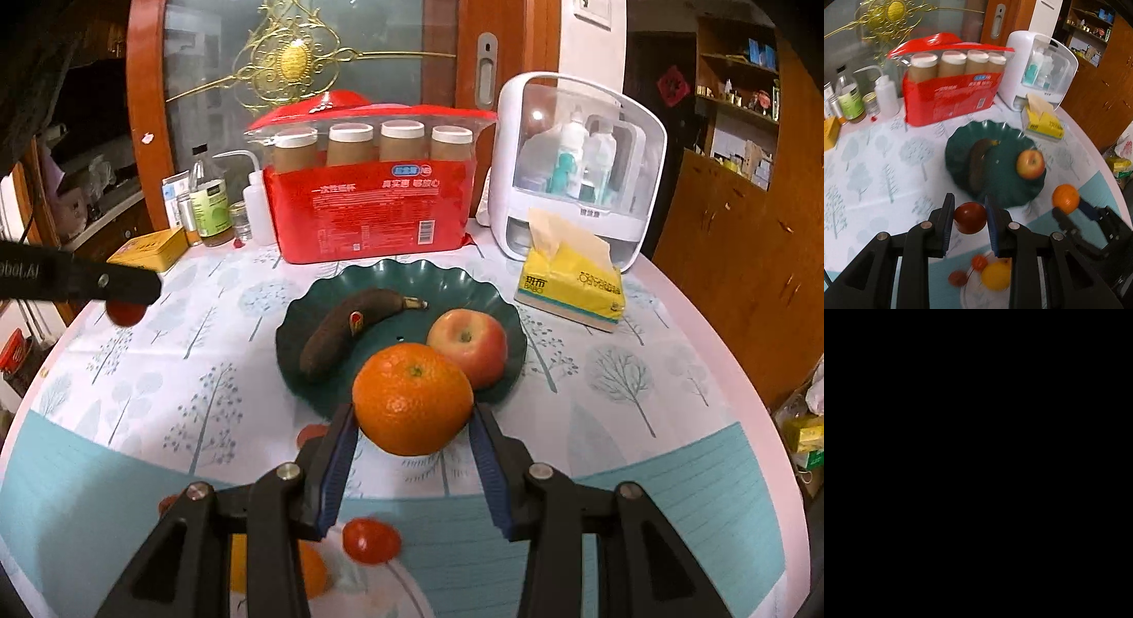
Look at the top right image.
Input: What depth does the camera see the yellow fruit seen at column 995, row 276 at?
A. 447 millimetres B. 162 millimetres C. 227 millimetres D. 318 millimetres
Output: B.
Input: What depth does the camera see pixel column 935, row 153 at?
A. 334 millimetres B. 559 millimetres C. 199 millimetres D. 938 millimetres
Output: A.
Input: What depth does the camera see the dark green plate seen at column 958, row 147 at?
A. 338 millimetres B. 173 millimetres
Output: A.
